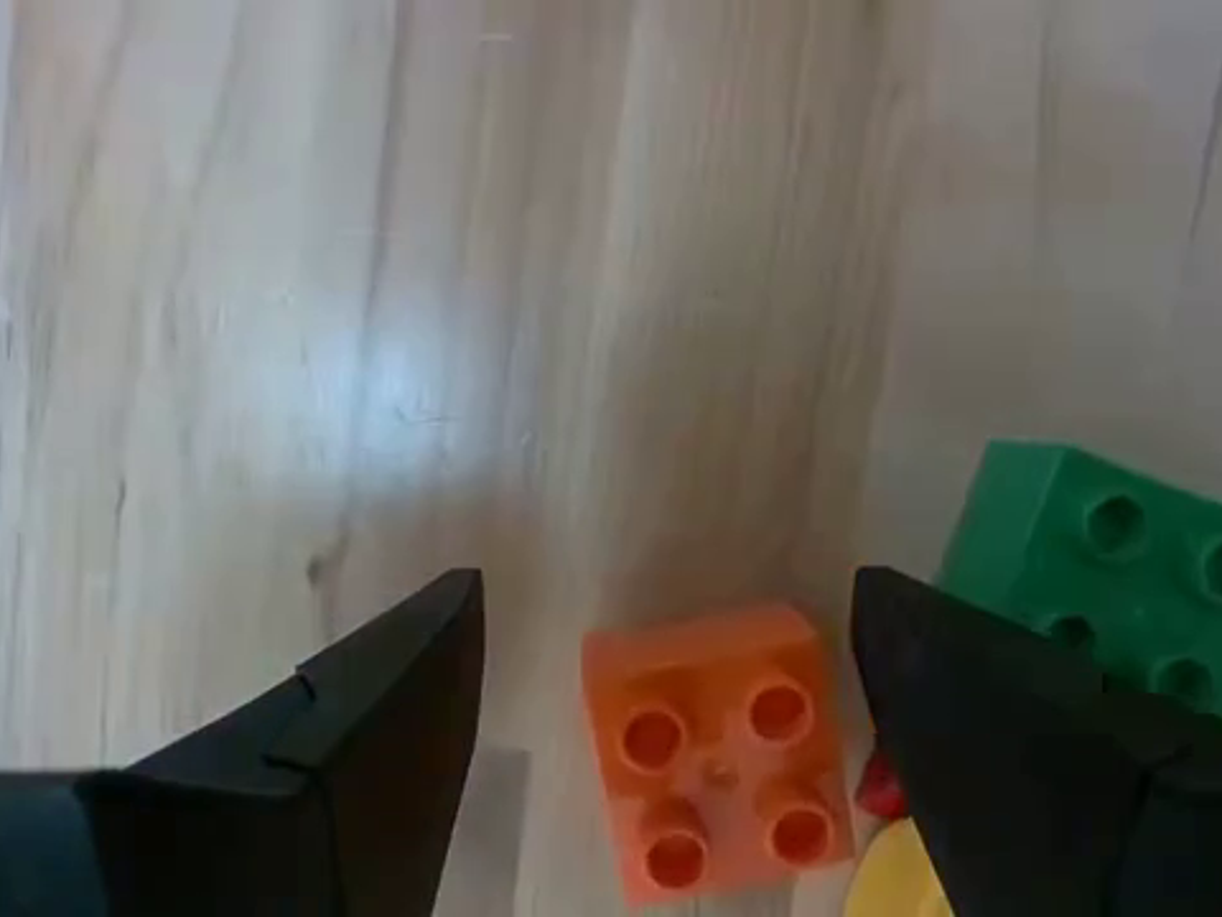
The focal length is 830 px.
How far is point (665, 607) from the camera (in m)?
0.125
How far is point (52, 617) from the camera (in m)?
0.122
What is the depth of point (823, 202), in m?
0.121
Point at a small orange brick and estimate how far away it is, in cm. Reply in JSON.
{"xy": [716, 780], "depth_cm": 10.7}
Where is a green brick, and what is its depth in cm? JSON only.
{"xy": [1126, 574], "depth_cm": 10.6}
